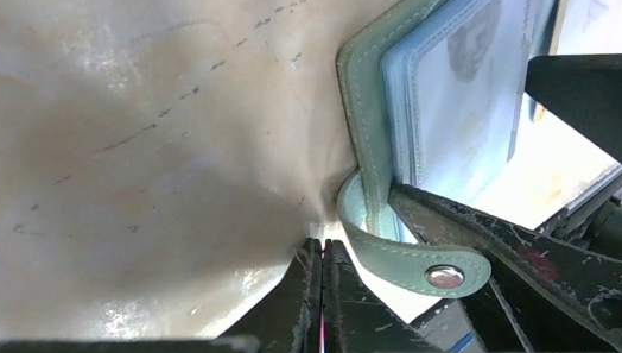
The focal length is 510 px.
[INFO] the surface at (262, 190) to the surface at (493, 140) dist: 10.2 centimeters
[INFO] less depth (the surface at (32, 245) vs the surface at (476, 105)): the surface at (32, 245)
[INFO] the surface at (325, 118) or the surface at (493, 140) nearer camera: the surface at (325, 118)
